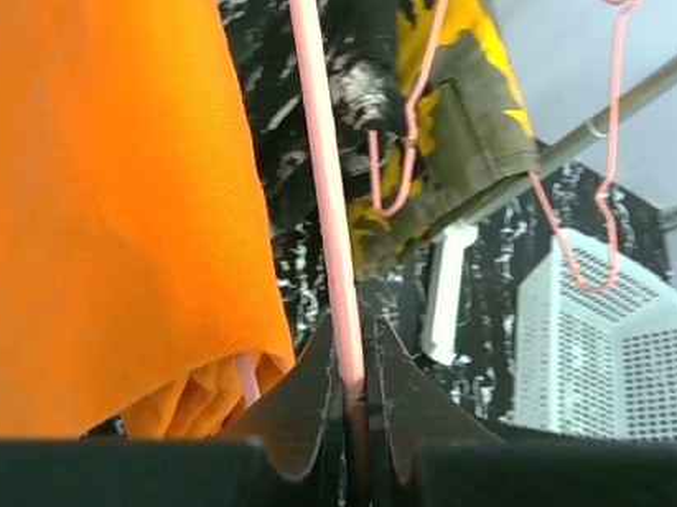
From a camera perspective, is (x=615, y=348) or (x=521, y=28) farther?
(x=615, y=348)

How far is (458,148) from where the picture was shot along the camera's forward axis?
22.86 inches

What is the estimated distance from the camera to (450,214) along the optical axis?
62.1 cm

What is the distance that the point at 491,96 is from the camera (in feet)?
1.876

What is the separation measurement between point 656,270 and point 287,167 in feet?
2.541

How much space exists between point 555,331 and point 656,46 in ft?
1.396

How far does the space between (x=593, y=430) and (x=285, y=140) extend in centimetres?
56.7

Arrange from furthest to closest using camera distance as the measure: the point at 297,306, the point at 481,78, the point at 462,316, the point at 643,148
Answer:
the point at 643,148 > the point at 462,316 > the point at 297,306 > the point at 481,78

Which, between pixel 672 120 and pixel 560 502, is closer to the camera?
pixel 560 502

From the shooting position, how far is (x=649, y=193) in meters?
1.108

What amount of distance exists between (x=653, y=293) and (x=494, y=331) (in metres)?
0.245

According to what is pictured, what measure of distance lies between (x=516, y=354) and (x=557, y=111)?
39.4 centimetres

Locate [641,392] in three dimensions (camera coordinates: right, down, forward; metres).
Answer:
(0.410, 0.188, 0.848)

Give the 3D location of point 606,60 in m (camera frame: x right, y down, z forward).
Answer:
(0.370, -0.267, 0.859)

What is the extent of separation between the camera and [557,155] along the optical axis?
0.656m

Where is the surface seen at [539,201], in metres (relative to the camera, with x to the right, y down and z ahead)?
(0.304, -0.079, 0.956)

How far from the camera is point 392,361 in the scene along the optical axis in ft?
0.359

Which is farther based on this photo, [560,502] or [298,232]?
[298,232]

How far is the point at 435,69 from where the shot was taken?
618 mm

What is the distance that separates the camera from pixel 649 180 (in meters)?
1.075

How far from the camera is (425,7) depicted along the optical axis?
634 mm

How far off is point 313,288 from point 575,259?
35.9 cm

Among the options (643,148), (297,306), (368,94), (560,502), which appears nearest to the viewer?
(560,502)
